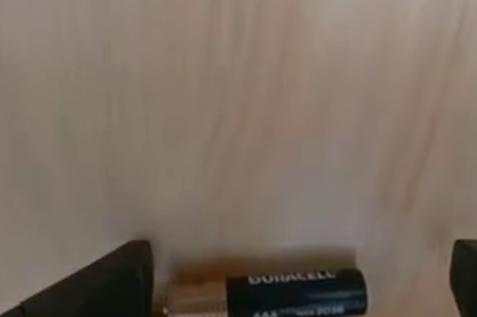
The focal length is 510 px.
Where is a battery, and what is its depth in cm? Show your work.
Location: (278, 297)
Endpoints: (166, 307), (366, 290)
Size in pixels = √((366 − 166)² + (307 − 290)²) = 201 px
Actual size ≈ 4.3 cm
Depth = focal length × actual size / size in pixels = 510 × 4.3 / 201 = 10.9 cm
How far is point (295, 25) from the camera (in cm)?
9.1
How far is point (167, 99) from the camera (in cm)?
9.5
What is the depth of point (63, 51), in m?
0.090
